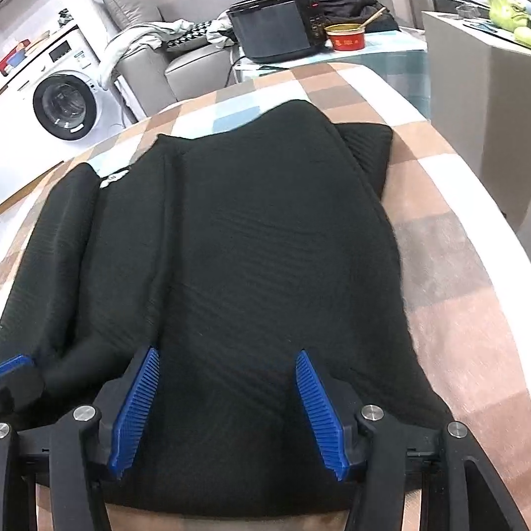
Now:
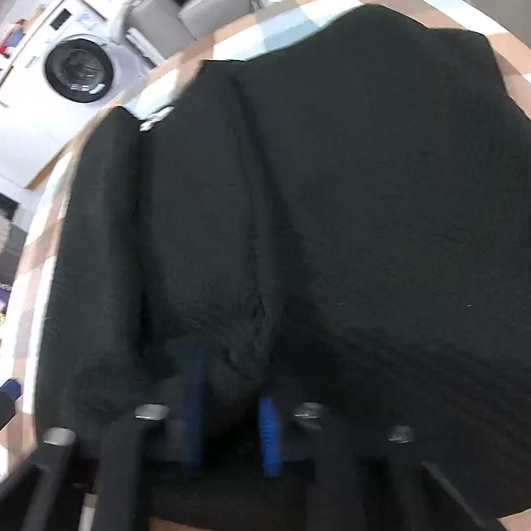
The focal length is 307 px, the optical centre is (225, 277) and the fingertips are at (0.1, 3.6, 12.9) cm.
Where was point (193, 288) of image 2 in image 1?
[107, 314]
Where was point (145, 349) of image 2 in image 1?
[66, 355]
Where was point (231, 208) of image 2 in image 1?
[148, 260]
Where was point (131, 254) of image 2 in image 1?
[71, 285]
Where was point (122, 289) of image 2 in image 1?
[60, 309]
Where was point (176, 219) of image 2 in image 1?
[110, 264]
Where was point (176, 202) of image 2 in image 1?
[113, 252]
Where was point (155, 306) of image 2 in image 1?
[80, 325]
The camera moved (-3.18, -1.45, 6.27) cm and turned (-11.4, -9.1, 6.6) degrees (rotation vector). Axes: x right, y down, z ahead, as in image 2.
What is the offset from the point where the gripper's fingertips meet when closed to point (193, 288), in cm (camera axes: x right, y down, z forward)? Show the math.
Match in image 1: (107, 314)
Lens distortion: too large to triangulate
Estimated depth ≈ 15.6 cm
Right of the camera = (x - centre x) · depth / focal length = (193 - 225) · 15.6 / 307 = -1.6 cm
Down from the camera = (y - centre y) · depth / focal length = (288 - 277) · 15.6 / 307 = 0.6 cm
From the fingertips = (right, down, depth) - fingertips = (-1.6, 0.6, 15.6) - (0.1, 3.6, 12.9) = (-1.7, -3.0, 2.7) cm
Between the fingers? no
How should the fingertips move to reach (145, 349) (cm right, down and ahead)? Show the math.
Match in image 1: (66, 355)
Lens distortion: too large to triangulate
Estimated depth ≈ 15.4 cm
Right of the camera ≈ -4.2 cm
Down from the camera ≈ 3.8 cm
From the fingertips = (right, down, depth) - fingertips = (-4.2, 3.8, 15.4) - (0.1, 3.6, 12.9) = (-4.3, 0.2, 2.5) cm
Between the fingers? no
